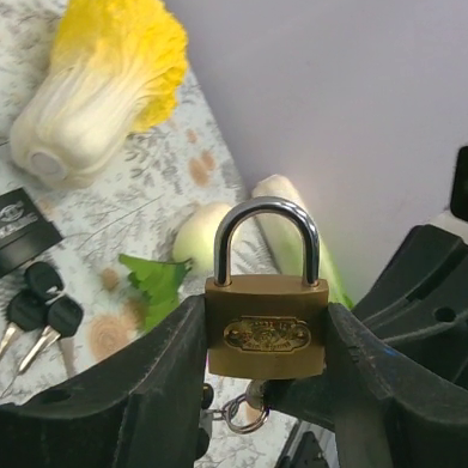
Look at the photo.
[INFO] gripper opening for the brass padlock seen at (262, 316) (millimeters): 36
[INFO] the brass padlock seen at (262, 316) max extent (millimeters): 56
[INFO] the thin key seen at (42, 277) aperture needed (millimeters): 28
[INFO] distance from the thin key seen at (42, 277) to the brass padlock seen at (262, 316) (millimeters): 252
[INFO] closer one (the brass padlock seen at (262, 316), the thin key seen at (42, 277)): brass padlock
